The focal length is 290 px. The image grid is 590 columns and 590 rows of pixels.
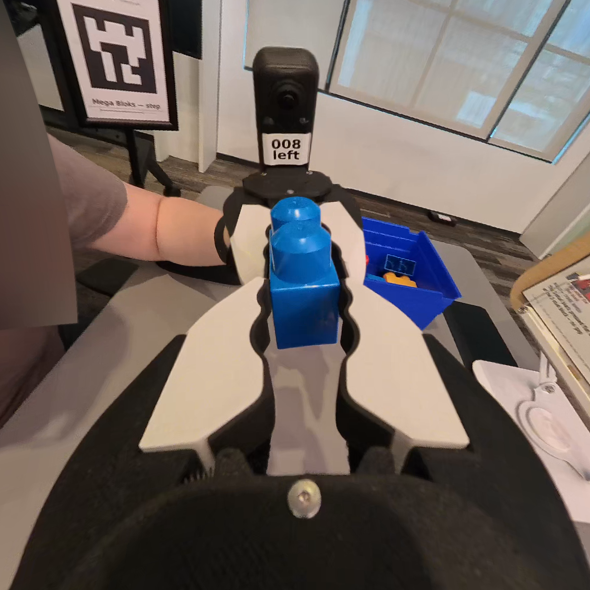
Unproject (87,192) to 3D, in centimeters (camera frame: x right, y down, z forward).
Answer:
(-24.2, -12.0, 35.3)

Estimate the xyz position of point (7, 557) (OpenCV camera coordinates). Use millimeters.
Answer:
(-223, 206, 234)

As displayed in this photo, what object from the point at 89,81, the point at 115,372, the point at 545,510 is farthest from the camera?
the point at 89,81

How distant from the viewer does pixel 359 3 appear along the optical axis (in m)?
2.13

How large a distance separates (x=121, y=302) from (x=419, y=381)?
1.526ft

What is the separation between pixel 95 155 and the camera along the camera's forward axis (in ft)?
7.66

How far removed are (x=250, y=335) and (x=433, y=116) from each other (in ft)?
10.44

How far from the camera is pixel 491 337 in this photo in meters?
0.55

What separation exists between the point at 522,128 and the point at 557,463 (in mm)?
3240

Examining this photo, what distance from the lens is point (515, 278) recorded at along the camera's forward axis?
7.788 ft

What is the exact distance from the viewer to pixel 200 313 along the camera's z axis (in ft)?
1.49

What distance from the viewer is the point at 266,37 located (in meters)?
2.30

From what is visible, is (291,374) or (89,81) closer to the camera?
(291,374)

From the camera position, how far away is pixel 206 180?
246.2 cm

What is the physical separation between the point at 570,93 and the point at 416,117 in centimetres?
124.7

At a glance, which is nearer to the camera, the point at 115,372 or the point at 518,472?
the point at 518,472

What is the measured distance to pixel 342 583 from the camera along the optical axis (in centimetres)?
4.0

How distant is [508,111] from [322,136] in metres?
1.64

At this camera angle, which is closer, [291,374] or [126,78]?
[291,374]

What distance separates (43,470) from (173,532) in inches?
13.31

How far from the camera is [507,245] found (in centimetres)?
289.1

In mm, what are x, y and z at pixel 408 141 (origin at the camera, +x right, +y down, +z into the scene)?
(1043, -1407, 2612)

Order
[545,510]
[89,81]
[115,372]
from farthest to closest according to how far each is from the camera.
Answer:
1. [89,81]
2. [115,372]
3. [545,510]
